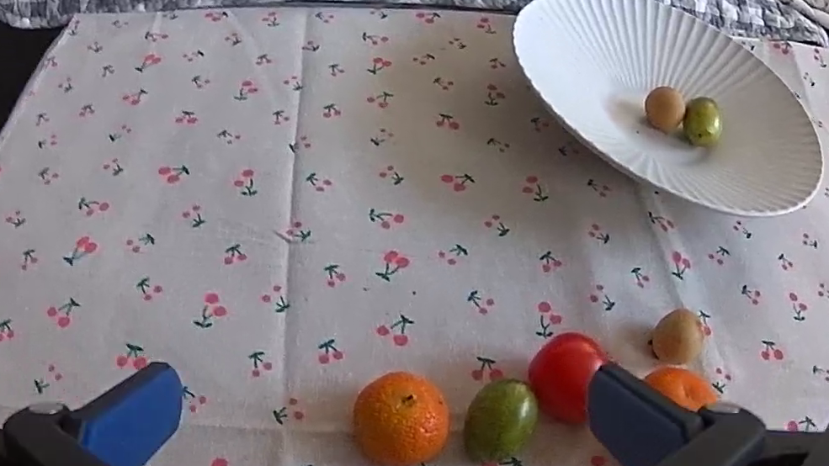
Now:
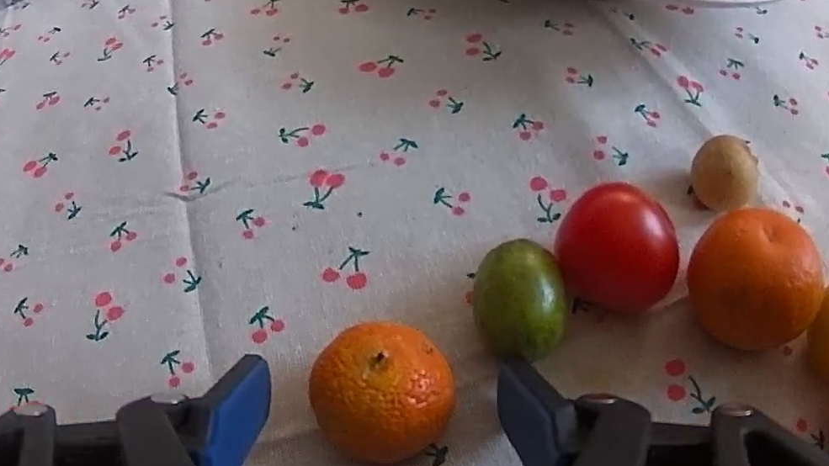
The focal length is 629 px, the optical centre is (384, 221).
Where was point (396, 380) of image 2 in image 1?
[416, 415]
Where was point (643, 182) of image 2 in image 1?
[617, 327]
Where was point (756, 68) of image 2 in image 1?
[738, 259]
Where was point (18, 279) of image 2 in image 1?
[142, 261]
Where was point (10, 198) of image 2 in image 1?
[144, 192]
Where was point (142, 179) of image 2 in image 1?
[257, 214]
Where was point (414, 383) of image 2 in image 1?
[426, 420]
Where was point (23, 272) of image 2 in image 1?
[147, 257]
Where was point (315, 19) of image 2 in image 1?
[415, 124]
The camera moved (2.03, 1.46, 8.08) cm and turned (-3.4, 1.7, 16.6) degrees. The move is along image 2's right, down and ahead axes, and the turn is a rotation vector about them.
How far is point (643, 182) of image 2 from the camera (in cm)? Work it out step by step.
Match in image 1: (617, 327)
Lens distortion: too large to triangulate
Depth ~ 20.8 cm
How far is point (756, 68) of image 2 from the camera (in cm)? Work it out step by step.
Match in image 1: (738, 259)
Lens distortion: too large to triangulate
Depth ~ 24.2 cm
